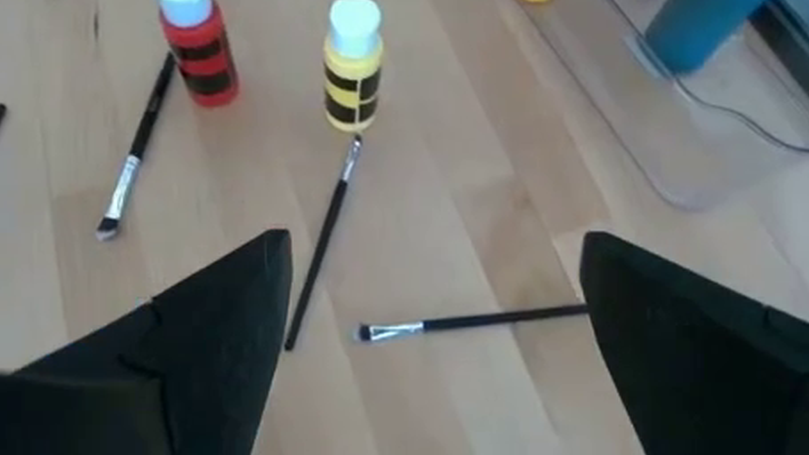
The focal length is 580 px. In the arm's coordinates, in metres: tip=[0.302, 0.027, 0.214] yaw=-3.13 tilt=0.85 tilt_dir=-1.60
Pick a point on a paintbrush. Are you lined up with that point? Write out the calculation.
Paintbrush: at (472, 322)
Where the gripper would land if lowered vertically: (388, 390)
Gap right in the image ≈ 0.047 m
Gap up in the image ≈ 0.036 m
Image right, in the arm's axes = (cos(yaw), sin(yaw)) = (cos(-3.13), sin(-3.13)) = (-1.000, -0.012)
Image up, in the arm's axes = (-sin(yaw), cos(yaw)) = (0.012, -1.000)
Move = gap right × image right + gap up × image up = 0.047 × (-1.000, -0.012) + 0.036 × (0.012, -1.000) = (-0.047, -0.037) m
Target = tip + move = (0.302, 0.027) + (-0.047, -0.037) = (0.255, -0.010) m
Distance to move = √((-0.047)² + (-0.037)²) = 0.060 m
Lined up (within 0.02 m)? 0.060 ≥ 0.02, so no
